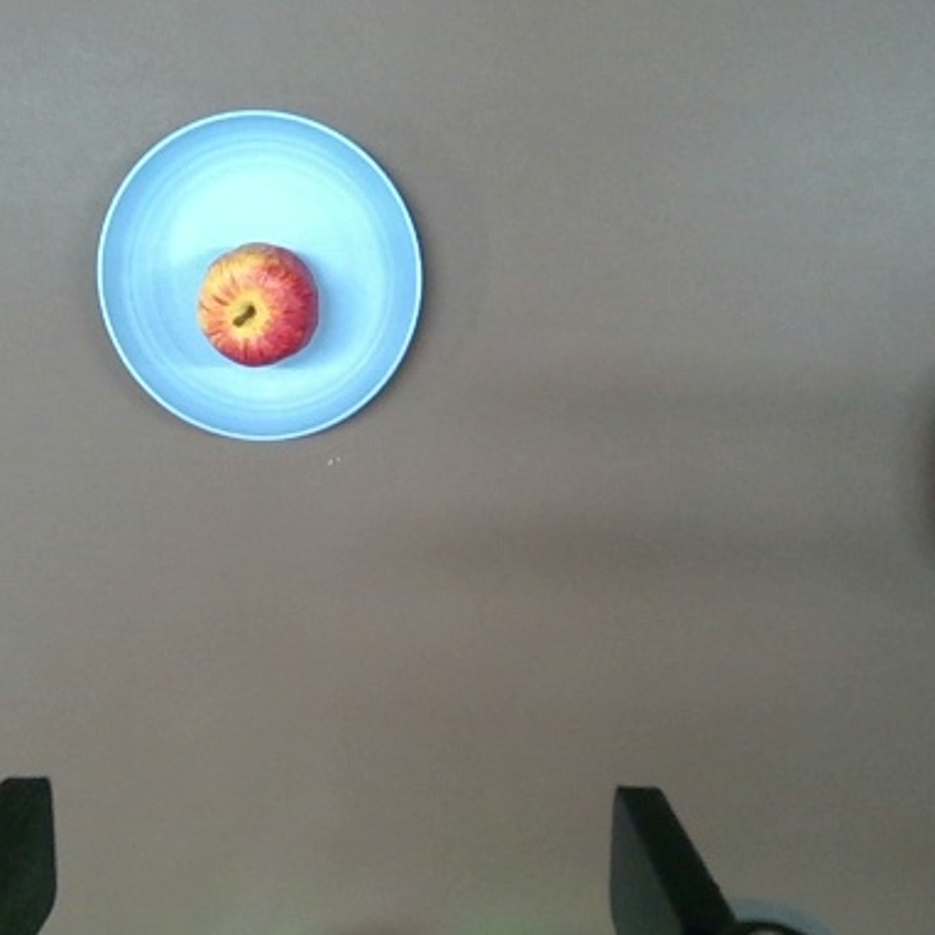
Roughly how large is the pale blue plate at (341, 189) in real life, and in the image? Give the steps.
True span ~ 19.9 cm
Edges: (259, 111), (259, 439)
Apparent span = 439 - 111 = 328 px
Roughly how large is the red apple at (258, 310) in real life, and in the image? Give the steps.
True span ~ 6.9 cm
Edges: (258, 245), (258, 365)
Apparent span = 365 - 245 = 120 px
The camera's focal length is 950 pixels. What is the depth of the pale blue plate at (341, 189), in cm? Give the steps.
Distance = focal length * true span / apparent span = 950 * 19.9 / 328 = 57.6 cm
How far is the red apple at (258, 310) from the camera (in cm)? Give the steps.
Distance = focal length * true span / apparent span = 950 * 6.9 / 120 = 54.6 cm
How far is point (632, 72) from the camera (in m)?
0.574
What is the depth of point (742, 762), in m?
0.683
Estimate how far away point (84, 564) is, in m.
0.650
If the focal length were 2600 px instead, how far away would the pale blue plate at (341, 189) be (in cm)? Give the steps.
Distance = focal length * true span / apparent span = 2600 * 19.9 / 328 = 157.7 cm
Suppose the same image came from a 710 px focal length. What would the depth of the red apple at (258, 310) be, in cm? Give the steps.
Distance = focal length * true span / apparent span = 710 * 6.9 / 120 = 40.8 cm
